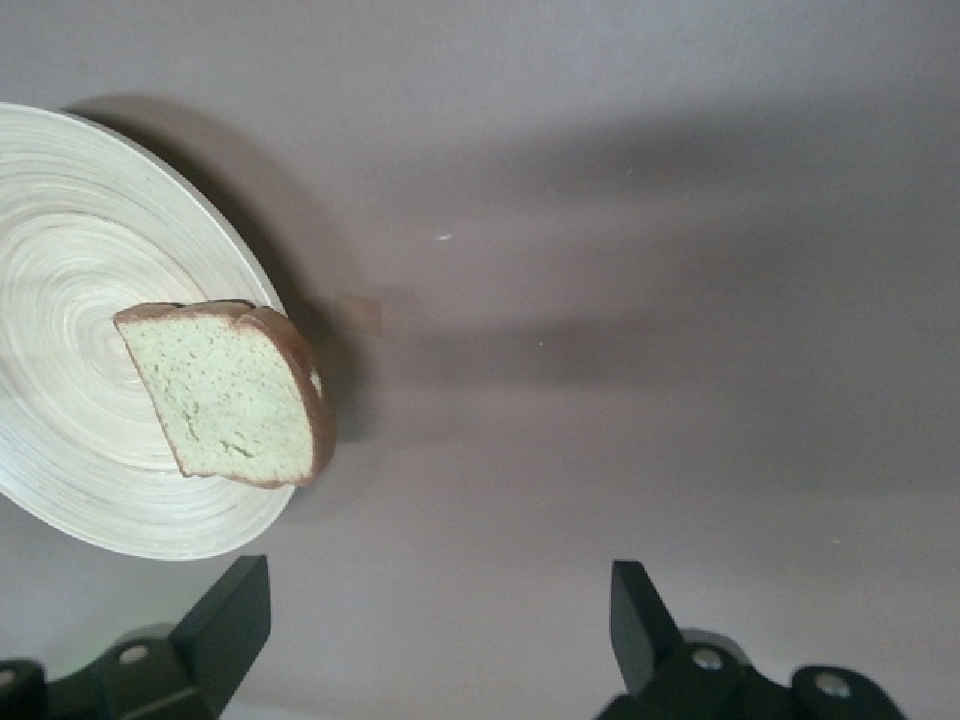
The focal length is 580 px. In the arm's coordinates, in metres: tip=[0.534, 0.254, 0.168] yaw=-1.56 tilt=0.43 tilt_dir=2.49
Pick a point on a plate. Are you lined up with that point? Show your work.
Plate: pixel (105, 231)
Going straight down, the gripper lands at: (545, 339)
Offset right in the picture ≈ -0.256 m
Offset up in the picture ≈ 0.050 m
Picture right, in the arm's axes = (cos(yaw), sin(yaw)) = (cos(-1.56), sin(-1.56)) = (0.011, -1.000)
Picture up, in the arm's axes = (-sin(yaw), cos(yaw)) = (1.000, 0.011)
Move = offset right * picture right + offset up * picture up = -0.256 * (0.011, -1.000) + 0.050 * (1.000, 0.011) = (0.047, 0.257) m
New position = tip + move = (0.534, 0.254) + (0.047, 0.257) = (0.581, 0.511) m
Distance to move = sqrt(0.047^2 + 0.257^2) = 0.261 m
Lined up (within 0.02 m)? 0.261 >= 0.02, so no
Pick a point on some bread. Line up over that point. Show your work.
Bread: pixel (228, 371)
Going straight down, the gripper lands at: (545, 339)
Offset right in the picture ≈ -0.165 m
Offset up in the picture ≈ -0.015 m
Picture right, in the arm's axes = (cos(yaw), sin(yaw)) = (cos(-1.56), sin(-1.56)) = (0.011, -1.000)
Picture up, in the arm's axes = (-sin(yaw), cos(yaw)) = (1.000, 0.011)
Move = offset right * picture right + offset up * picture up = -0.165 * (0.011, -1.000) + (-0.015) * (1.000, 0.011) = (-0.017, 0.165) m
New position = tip + move = (0.534, 0.254) + (-0.017, 0.165) = (0.517, 0.419) m
Distance to move = sqrt((-0.017)^2 + 0.165^2) = 0.166 m
Lined up before the move (within 0.02 m)? 0.166 >= 0.02, so no
